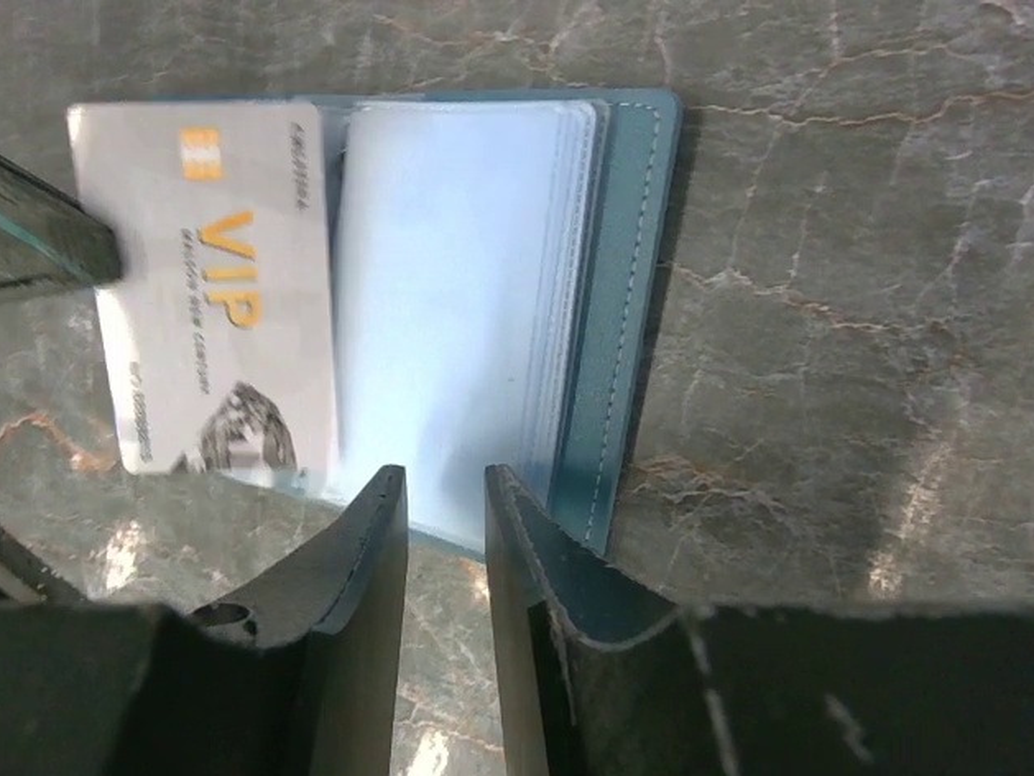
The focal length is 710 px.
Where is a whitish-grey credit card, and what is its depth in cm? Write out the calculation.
Location: (201, 173)
Opposite edges: (194, 102), (211, 468)
Size in the image = √((211 - 194)² + (468 - 102)²) = 366 px
Physical size ≈ 8.5 cm
Depth = focal length · physical size / size in the image = 710 · 8.5 / 366 = 16.5 cm
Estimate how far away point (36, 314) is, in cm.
24.7
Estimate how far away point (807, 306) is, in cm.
13.2
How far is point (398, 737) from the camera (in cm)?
18.2
